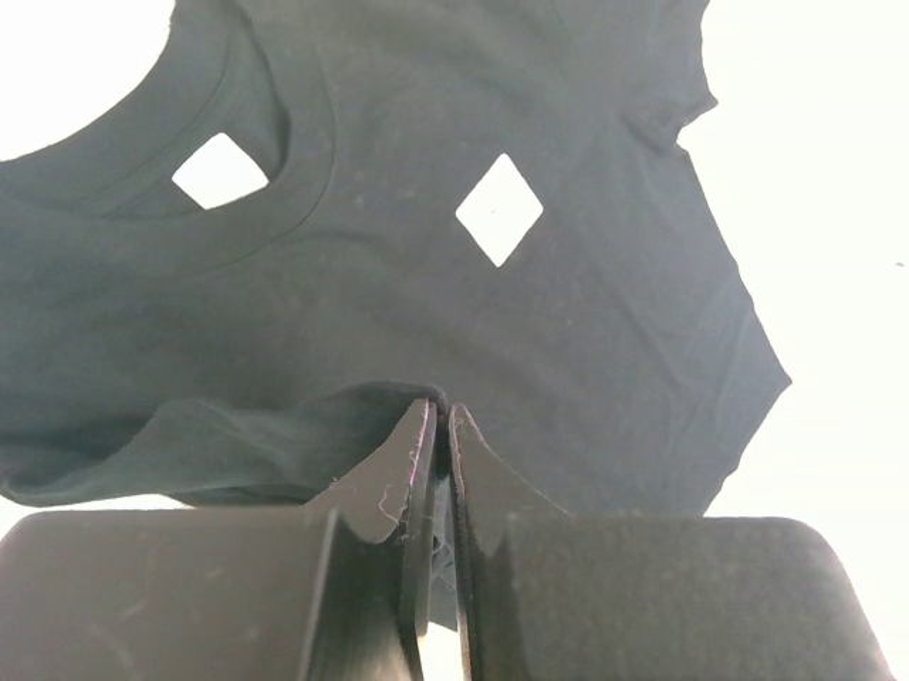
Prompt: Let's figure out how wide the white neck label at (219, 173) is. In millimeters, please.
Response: 31

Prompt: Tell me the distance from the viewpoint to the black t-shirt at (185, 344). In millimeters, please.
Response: 259

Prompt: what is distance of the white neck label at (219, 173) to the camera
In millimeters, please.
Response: 248

